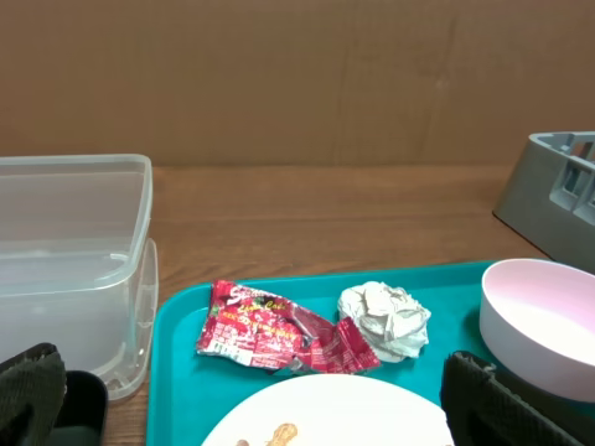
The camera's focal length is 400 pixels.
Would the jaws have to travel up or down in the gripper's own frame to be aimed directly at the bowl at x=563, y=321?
Down.
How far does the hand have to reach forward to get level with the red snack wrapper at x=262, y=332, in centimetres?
16.7 centimetres.
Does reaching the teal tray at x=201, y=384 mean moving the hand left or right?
Left.
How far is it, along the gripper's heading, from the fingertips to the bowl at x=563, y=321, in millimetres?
186 millimetres.
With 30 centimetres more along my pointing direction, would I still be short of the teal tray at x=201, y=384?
No.
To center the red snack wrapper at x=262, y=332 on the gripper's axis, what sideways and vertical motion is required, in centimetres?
Right: 0.6 centimetres, then down: 13.6 centimetres.
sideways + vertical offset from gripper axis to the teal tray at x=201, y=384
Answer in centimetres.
Left: 3.7 centimetres, then down: 15.3 centimetres.
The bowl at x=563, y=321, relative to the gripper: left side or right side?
Right.
